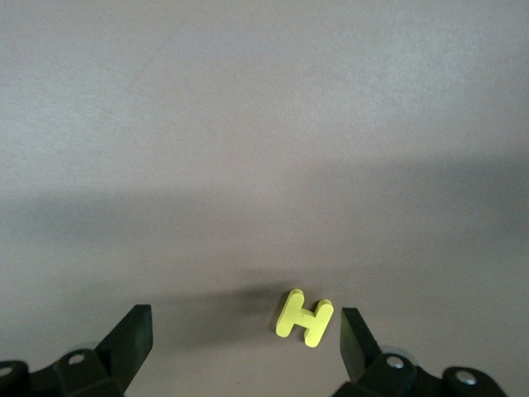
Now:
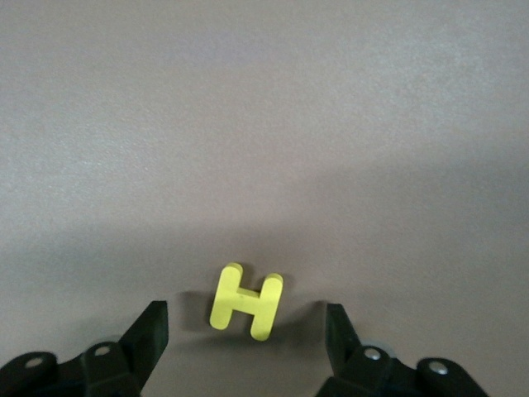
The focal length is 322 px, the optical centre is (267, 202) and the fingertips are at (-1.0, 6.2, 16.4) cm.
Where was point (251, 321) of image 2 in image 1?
[303, 332]
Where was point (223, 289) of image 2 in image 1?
[290, 308]
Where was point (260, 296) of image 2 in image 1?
[316, 315]
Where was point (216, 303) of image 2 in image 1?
[282, 318]
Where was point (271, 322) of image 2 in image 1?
[321, 335]
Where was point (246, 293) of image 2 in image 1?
[306, 312]
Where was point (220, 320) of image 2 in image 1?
[283, 330]
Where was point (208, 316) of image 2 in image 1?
[274, 326]
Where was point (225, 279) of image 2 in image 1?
[292, 302]
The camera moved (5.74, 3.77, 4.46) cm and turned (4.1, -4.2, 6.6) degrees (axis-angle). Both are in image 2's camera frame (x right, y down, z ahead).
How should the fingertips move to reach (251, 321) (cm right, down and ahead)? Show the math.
Match in image 1: (303, 332)
Lens distortion: small
Without the rotation = (303, 332) rotated by (-4.1, 4.2, -6.6) degrees = (345, 355)
Shift in x = 345 - 251 = 94 px
Pixels from centre = 345 - 267 = 78 px
Depth = (focal length * move right - pixels from centre * move ahead) / shift = (322 * 5.74 - 78 * 4.46) / 94 = (1848.28 - 347.88) / 94 = 1500.4 / 94 = 16.0 cm
Right of the camera = (x - centre x) * depth / focal length = (251 - 267) * 16.0 / 322 = -0.8 cm
Down from the camera = (y - centre y) * depth / focal length = (321 - 202) * 16.0 / 322 = 5.9 cm
From the fingertips = (right, down, depth) - fingertips = (-0.8, 5.9, 16.0) - (-1.0, 6.2, 16.4) = (0.2, -0.3, -0.4) cm
Would closing now pinch that exact spot? yes
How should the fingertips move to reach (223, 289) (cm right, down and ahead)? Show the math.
Match in image 1: (290, 308)
Lens distortion: small
Without the rotation = (290, 308) rotated by (-4.1, 4.2, -6.6) degrees = (329, 330)
Shift in x = 329 - 223 = 106 px
Pixels from centre = 329 - 267 = 62 px
Depth = (focal length * move right - pixels from centre * move ahead) / shift = (322 * 5.74 - 62 * 4.46) / 106 = (1848.28 - 276.52) / 106 = 1571.76 / 106 = 14.8 cm
Right of the camera = (x - centre x) * depth / focal length = (223 - 267) * 14.8 / 322 = -2.0 cm
Down from the camera = (y - centre y) * depth / focal length = (289 - 202) * 14.8 / 322 = 4.0 cm
From the fingertips = (right, down, depth) - fingertips = (-2.0, 4.0, 14.8) - (-1.0, 6.2, 16.4) = (-1.0, -2.2, -1.6) cm
Would closing now pinch that exact spot? no
